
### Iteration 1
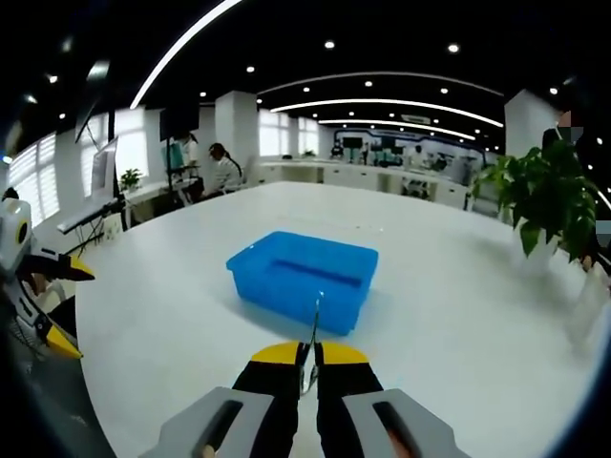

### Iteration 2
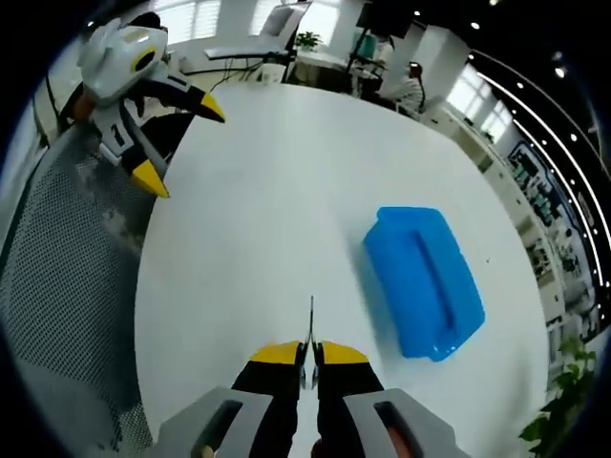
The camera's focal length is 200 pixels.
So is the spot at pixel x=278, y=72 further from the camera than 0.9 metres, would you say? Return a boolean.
false
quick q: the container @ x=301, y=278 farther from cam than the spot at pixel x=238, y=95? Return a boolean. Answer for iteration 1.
false
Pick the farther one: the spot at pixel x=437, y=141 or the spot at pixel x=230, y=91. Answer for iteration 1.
spot at pixel x=437, y=141
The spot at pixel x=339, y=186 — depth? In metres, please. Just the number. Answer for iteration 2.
0.29
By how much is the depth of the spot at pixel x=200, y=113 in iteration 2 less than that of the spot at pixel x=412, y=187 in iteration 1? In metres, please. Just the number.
3.72
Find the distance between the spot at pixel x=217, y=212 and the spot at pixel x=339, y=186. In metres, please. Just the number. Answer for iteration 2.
0.17
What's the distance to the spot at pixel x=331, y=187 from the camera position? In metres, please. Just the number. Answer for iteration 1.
1.01
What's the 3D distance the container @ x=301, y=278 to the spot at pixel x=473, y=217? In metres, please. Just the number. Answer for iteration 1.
0.83
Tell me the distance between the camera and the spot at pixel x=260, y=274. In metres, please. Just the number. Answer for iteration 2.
0.19
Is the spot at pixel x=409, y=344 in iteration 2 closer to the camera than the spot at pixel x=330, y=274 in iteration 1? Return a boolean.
true
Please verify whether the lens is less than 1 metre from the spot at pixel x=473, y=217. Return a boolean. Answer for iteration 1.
true
